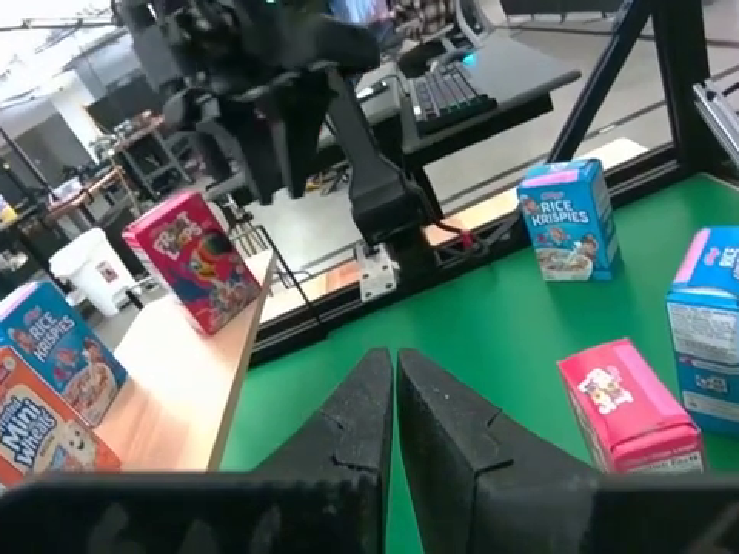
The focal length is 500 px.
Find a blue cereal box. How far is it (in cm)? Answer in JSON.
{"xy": [721, 307], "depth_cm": 27.8}
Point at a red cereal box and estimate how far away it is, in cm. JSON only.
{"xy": [639, 428], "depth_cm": 23.8}
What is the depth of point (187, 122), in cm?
37.9
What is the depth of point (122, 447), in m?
0.392
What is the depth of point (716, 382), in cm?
31.0
